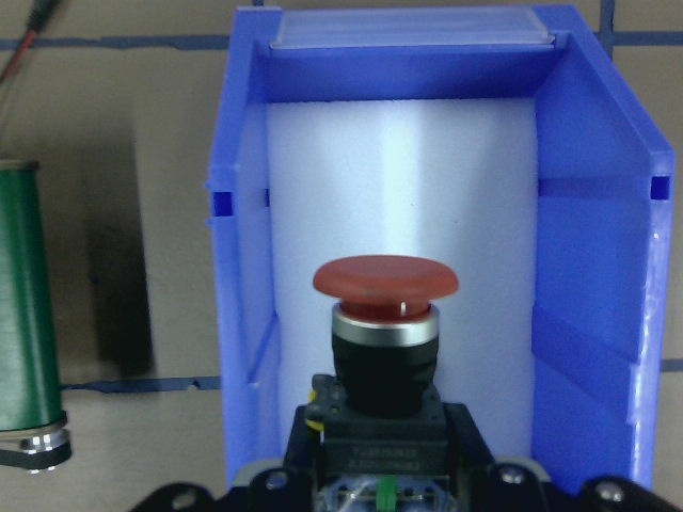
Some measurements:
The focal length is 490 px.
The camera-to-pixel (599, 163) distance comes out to 26.0 cm.
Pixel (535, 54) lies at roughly 28.4 cm from the camera.
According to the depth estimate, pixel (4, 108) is 32.9 cm from the camera.
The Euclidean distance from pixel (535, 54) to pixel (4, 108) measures 34.2 cm.
